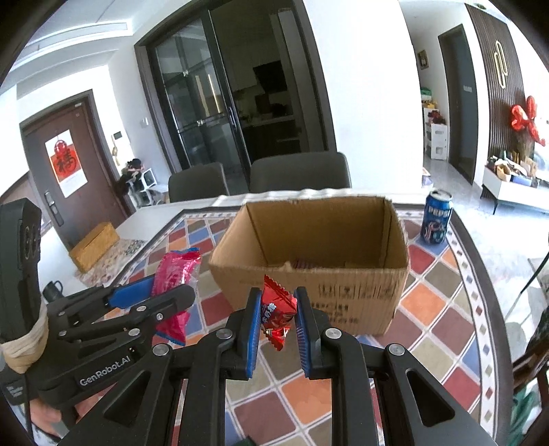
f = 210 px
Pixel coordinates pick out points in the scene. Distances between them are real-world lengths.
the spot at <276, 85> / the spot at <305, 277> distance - 360 cm
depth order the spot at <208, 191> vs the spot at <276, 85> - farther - the spot at <276, 85>
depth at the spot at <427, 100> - 237 cm
